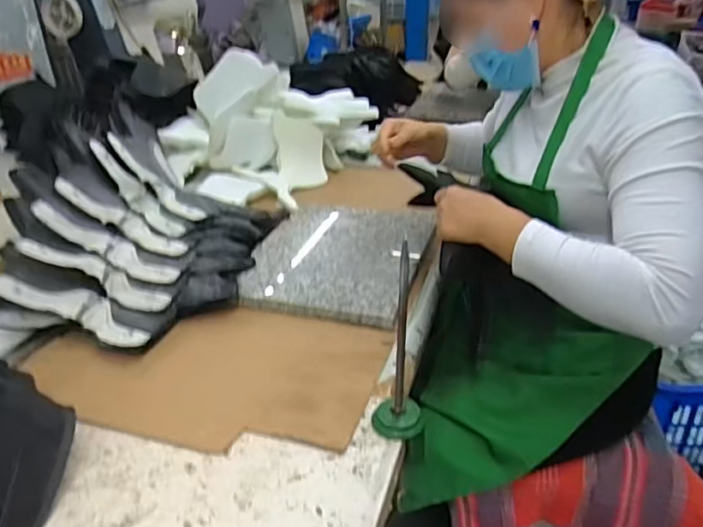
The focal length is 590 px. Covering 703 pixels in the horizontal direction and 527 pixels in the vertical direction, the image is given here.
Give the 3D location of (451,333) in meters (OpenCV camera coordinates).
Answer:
(0.171, 0.119, 1.001)

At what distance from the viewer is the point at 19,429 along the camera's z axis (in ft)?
1.91

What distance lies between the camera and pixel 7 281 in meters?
0.80

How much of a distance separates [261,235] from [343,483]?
560 millimetres

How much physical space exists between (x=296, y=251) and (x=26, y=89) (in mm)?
875

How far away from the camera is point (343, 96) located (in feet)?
4.74

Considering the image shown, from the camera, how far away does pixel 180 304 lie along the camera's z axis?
2.828ft

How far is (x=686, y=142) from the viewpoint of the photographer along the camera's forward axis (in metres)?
0.66

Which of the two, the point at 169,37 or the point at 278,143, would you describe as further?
the point at 169,37

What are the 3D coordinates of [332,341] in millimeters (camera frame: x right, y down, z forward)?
(-26, 110, 822)

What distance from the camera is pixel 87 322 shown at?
817 mm

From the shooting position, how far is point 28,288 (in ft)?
2.66

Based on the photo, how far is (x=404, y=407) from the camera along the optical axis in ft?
2.24

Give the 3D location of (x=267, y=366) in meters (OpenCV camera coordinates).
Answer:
(-0.112, 0.138, 0.784)

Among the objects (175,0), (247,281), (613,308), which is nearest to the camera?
(613,308)

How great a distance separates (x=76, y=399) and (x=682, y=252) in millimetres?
723

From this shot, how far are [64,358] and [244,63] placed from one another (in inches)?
32.71

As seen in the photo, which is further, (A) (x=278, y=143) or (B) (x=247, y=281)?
(A) (x=278, y=143)

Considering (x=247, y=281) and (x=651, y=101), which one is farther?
(x=247, y=281)

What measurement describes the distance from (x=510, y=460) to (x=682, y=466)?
0.877 ft

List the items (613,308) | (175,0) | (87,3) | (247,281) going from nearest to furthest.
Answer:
(613,308) < (247,281) < (87,3) < (175,0)

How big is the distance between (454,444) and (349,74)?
124.4 cm

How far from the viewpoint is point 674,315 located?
1.995 feet
